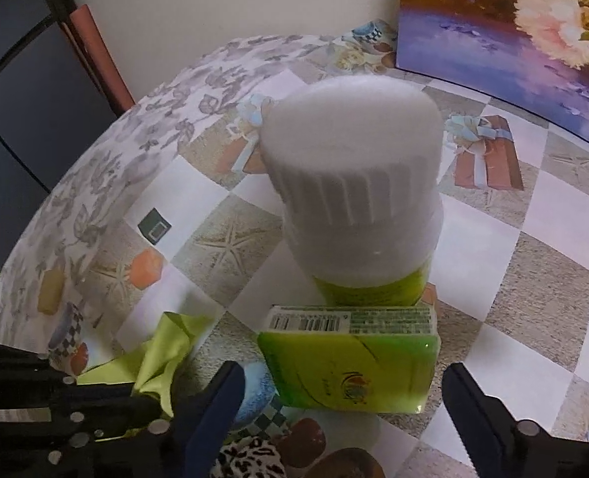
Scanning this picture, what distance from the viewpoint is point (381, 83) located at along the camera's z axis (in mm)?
81

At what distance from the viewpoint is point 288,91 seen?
0.263 meters

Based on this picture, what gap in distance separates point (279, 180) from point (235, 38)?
582mm

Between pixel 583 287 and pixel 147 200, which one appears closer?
pixel 583 287

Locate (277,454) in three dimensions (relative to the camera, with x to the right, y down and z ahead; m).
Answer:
(-0.011, 0.099, 0.116)

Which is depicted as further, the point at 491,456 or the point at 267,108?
the point at 267,108

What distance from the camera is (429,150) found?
64 mm

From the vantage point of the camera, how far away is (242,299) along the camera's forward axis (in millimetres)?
171

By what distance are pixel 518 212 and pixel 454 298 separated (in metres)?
0.077

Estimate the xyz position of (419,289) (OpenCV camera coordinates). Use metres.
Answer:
(0.051, 0.020, 0.115)

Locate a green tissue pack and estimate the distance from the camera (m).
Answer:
(349, 361), 0.098 m

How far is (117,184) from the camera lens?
0.296m

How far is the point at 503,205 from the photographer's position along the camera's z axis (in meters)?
0.159

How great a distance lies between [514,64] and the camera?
7.36 inches

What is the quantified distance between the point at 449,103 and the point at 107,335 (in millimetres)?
330

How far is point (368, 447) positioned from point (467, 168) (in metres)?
0.182

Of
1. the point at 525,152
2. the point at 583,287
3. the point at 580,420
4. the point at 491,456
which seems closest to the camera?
the point at 491,456

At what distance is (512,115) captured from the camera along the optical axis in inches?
8.04
